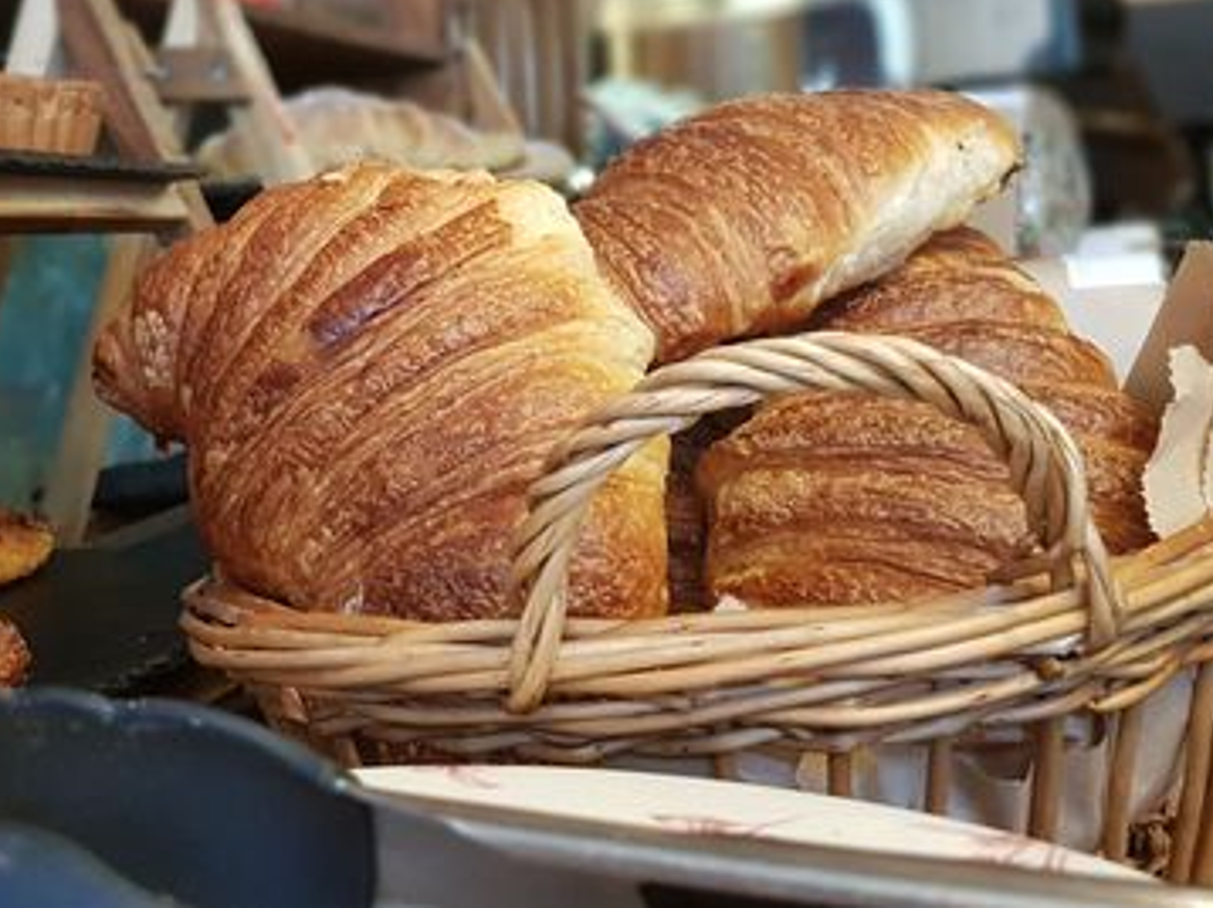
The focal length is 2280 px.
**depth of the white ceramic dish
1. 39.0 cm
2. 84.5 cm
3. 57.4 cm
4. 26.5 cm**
3

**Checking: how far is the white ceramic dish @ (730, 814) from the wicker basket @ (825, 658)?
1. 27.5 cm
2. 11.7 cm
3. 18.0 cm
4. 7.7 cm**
4

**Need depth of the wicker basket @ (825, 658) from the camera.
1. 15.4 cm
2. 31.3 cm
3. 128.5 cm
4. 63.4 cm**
4

